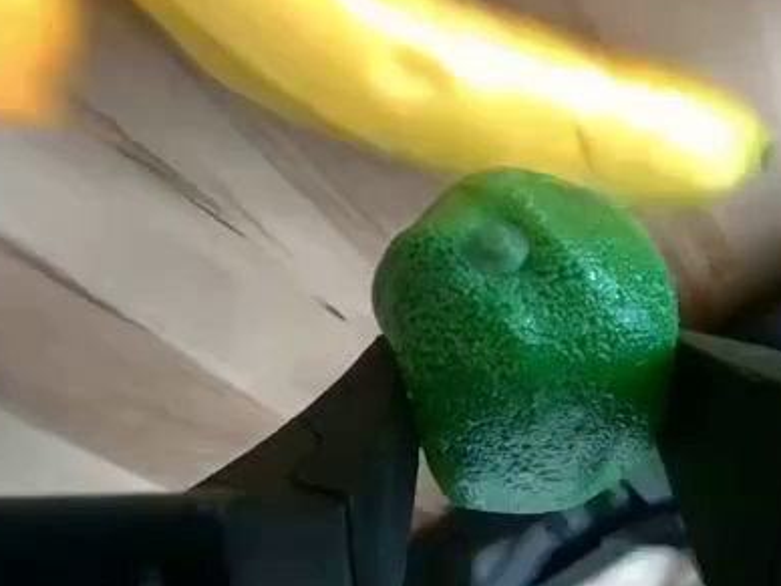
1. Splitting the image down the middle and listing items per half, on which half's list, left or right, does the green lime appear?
Right.
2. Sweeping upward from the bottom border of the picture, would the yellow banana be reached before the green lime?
No.
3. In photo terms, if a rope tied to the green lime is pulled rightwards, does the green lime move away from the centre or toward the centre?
Away from the centre.
